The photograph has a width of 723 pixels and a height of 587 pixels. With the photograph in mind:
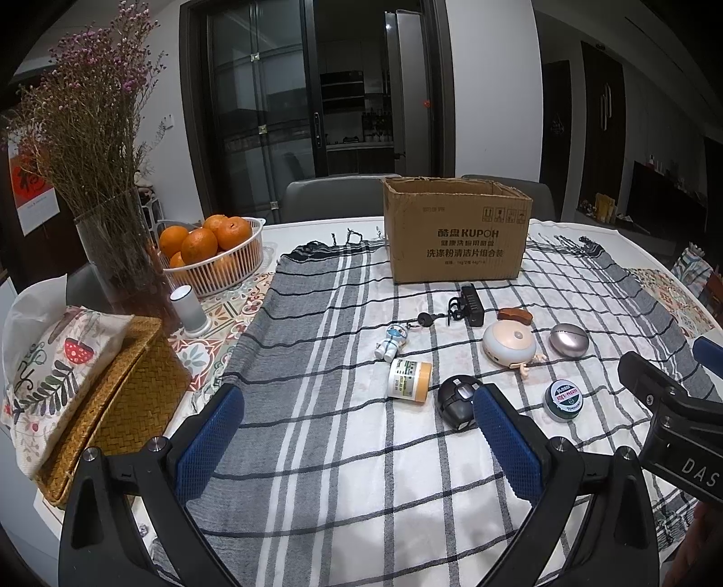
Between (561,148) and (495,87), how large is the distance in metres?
1.881

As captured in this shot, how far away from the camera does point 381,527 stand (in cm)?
17.1

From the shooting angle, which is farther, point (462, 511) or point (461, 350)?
point (461, 350)

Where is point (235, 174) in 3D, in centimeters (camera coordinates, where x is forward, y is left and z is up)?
(151.5, 78.6, 84.8)

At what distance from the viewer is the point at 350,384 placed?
0.299 meters

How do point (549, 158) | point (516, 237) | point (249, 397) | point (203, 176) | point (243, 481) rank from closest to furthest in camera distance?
1. point (243, 481)
2. point (249, 397)
3. point (516, 237)
4. point (203, 176)
5. point (549, 158)

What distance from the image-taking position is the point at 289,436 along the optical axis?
24.7cm

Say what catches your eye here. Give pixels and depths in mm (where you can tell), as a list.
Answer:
- small white cylinder (190, 305): 360 mm
- wicker tissue box (113, 398)
- gadget (457, 402): 240 mm

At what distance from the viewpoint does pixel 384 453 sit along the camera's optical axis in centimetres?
22.9

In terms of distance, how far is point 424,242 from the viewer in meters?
0.403

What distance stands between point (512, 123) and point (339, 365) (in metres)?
1.679

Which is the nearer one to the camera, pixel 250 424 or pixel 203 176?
pixel 250 424

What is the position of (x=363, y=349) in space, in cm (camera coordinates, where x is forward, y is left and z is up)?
(33.8, -0.7, -5.2)

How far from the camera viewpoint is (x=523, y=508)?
16.1 cm

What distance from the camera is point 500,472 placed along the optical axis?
0.639 ft

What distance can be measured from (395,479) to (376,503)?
0.028m

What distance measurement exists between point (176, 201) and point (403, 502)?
198.8 centimetres

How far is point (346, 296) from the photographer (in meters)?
0.434
